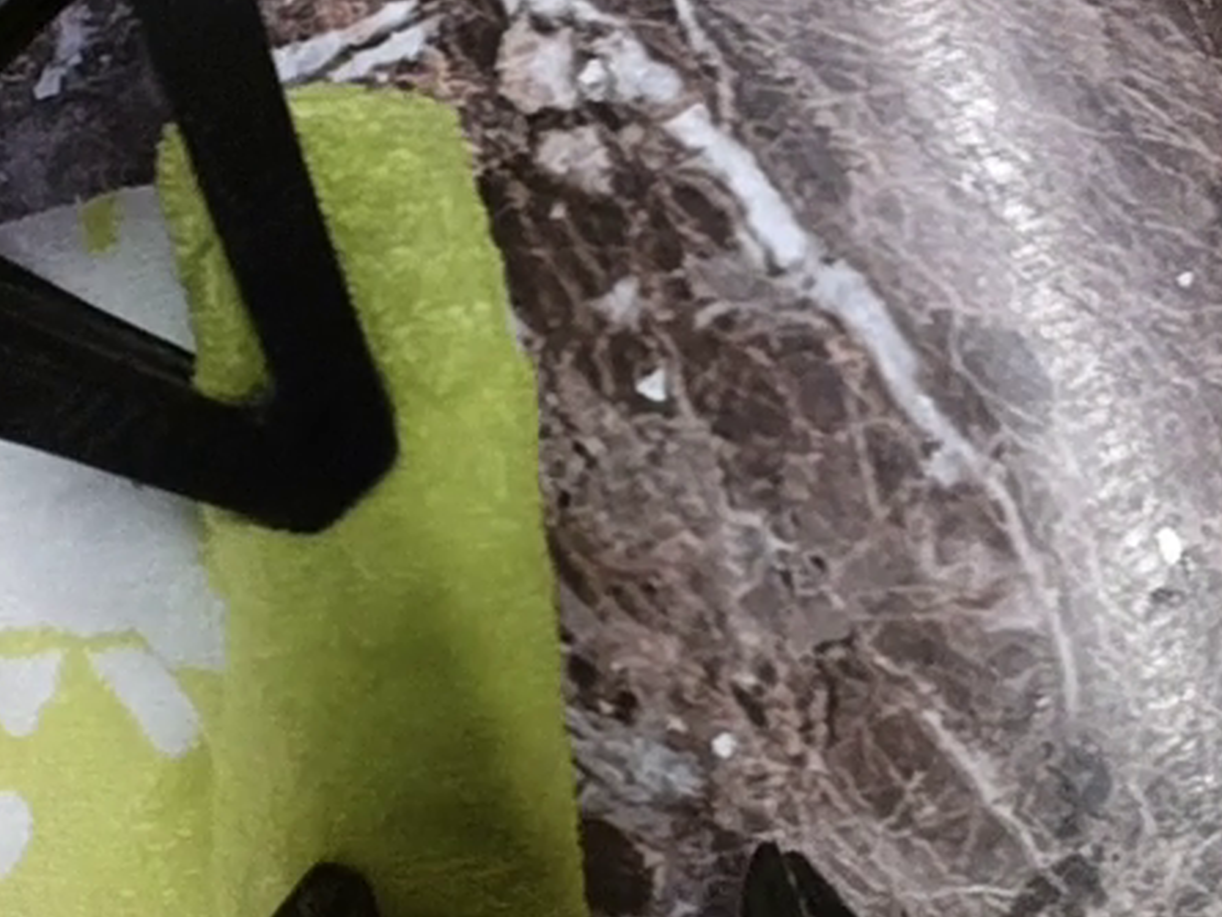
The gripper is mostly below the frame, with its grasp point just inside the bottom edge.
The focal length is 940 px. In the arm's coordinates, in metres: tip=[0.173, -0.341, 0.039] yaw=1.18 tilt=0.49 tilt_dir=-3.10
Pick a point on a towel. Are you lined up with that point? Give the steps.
Towel: pixel (94, 709)
Where the gripper would land: (571, 877)
Error right in the image ≈ -0.069 m
Error up in the image ≈ 0.013 m
Image right, in the arm's axes = (cos(yaw), sin(yaw)) = (cos(1.18), sin(1.18)) = (0.381, 0.925)
Image up, in the arm's axes = (-sin(yaw), cos(yaw)) = (-0.925, 0.381)
Move = error right * image right + error up * image up = -0.069 * (0.381, 0.925) + 0.013 * (-0.925, 0.381) = (-0.038, -0.059) m
New position = tip + move = (0.173, -0.341) + (-0.038, -0.059) = (0.135, -0.400) m
Length of the move = sqrt((-0.038)^2 + (-0.059)^2) = 0.070 m
Lined up (within 0.02 m)? 0.070 >= 0.02, so no
